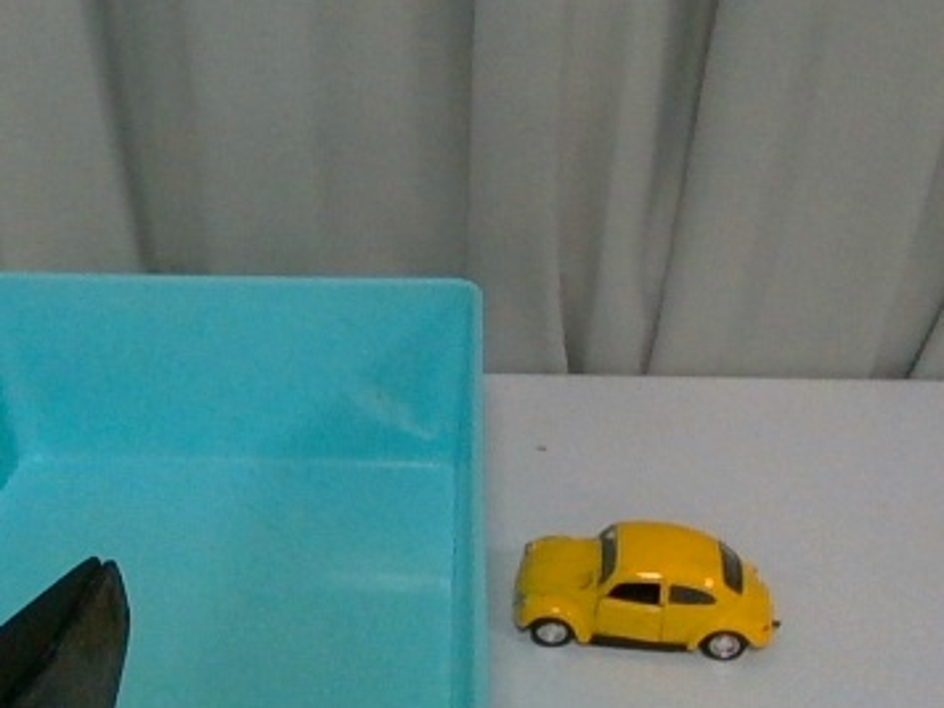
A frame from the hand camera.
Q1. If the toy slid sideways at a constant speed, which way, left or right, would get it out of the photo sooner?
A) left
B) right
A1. B)

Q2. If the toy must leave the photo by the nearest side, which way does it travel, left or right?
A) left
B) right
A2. B)

